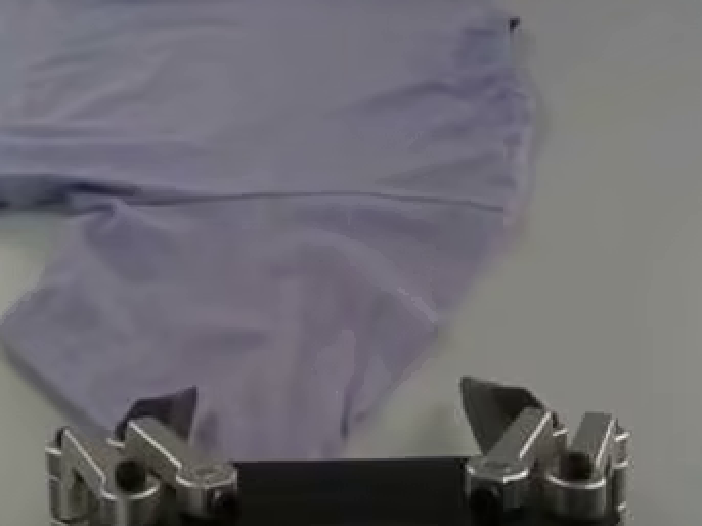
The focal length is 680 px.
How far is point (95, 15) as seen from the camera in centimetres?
58.4

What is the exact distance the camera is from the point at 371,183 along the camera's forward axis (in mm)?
361

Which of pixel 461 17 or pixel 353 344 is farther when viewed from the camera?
pixel 461 17

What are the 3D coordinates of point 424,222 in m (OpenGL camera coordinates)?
(0.036, 0.020, -0.337)

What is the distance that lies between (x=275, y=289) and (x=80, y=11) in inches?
17.17

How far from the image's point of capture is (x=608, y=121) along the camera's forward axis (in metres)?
0.41

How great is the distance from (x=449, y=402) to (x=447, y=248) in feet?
0.30

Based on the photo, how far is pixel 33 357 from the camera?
269 millimetres

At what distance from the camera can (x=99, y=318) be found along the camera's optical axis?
285 millimetres

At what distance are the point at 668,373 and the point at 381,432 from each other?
11.1 cm

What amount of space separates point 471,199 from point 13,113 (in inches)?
12.13

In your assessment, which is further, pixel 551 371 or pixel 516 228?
pixel 516 228

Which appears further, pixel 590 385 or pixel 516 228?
pixel 516 228

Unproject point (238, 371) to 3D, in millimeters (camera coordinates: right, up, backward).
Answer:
(-44, -42, -260)

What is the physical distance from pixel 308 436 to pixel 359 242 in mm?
112

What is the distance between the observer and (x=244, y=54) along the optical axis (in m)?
0.50

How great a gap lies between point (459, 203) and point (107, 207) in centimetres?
18.1

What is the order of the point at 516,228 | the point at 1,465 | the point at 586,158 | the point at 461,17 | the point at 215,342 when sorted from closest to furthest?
the point at 1,465 → the point at 215,342 → the point at 516,228 → the point at 586,158 → the point at 461,17

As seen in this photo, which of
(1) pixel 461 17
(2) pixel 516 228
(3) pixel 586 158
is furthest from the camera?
(1) pixel 461 17

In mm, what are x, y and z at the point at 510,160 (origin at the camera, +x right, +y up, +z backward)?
(88, 57, -380)

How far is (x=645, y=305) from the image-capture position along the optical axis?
0.29 m

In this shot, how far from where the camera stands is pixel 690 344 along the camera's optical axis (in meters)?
0.27

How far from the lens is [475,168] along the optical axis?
373 millimetres
